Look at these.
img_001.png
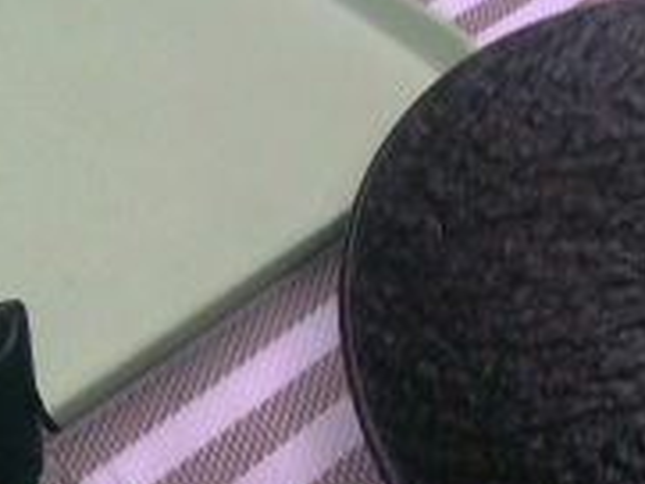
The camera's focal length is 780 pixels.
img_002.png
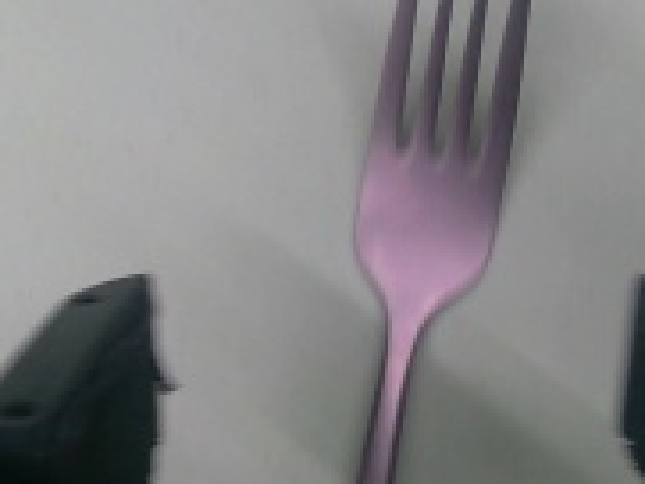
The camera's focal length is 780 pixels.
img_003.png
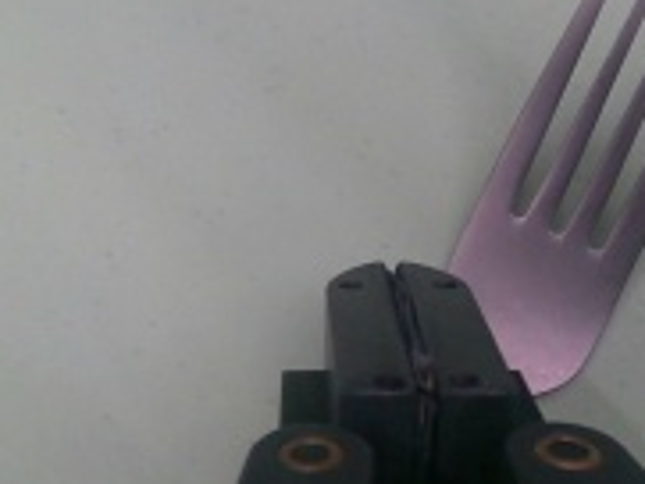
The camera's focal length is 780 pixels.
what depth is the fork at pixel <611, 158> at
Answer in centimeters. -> 11.7
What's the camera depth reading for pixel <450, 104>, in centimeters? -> 12.3
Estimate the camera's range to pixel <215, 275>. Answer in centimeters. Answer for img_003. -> 11.9
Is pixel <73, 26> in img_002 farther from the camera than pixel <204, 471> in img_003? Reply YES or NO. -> YES
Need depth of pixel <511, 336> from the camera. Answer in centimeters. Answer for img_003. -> 10.3
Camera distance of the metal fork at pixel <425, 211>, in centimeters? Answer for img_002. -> 13.5
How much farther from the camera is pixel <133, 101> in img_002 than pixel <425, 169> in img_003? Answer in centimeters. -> 2.5
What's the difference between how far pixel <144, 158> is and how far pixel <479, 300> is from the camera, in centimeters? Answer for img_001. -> 5.0
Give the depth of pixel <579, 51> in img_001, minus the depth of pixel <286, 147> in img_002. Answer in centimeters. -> 8.0
